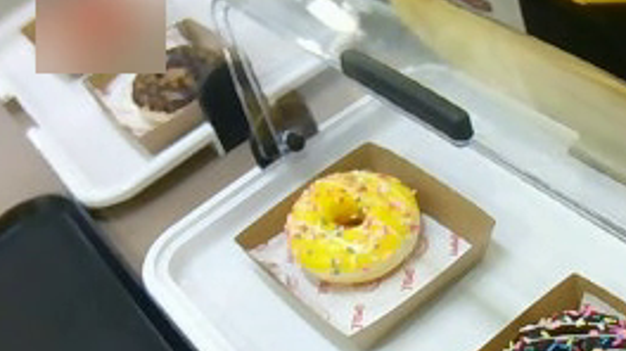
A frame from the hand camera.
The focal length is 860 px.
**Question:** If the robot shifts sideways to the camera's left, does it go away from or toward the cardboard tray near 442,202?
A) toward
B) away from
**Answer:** B) away from

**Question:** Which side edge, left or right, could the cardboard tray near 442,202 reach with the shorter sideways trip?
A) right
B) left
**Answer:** A) right

